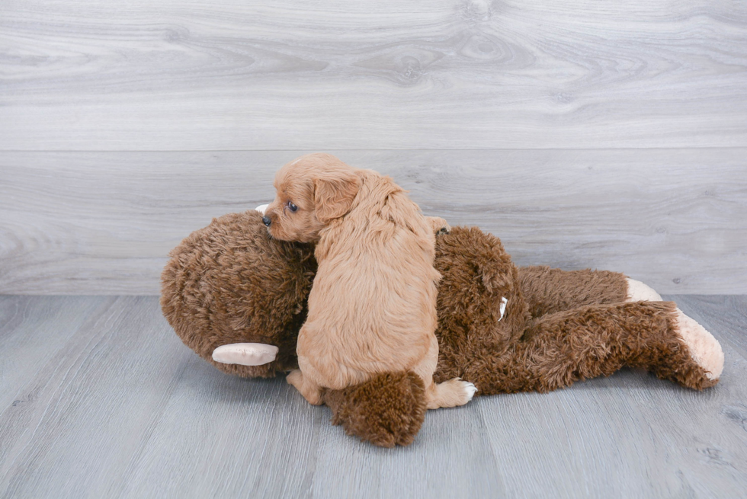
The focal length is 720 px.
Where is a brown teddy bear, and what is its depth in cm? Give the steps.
Location: (473, 317)
Endpoints: (161, 298), (721, 351)
Apparent span = √((721 - 161)² + (351 - 298)²) = 563 px
Physical span ≈ 58.0 cm
Distance = focal length · physical span / apparent span = 720 · 58.0 / 563 = 74.2 cm
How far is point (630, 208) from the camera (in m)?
0.94
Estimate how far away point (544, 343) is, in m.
0.75
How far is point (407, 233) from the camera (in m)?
0.69
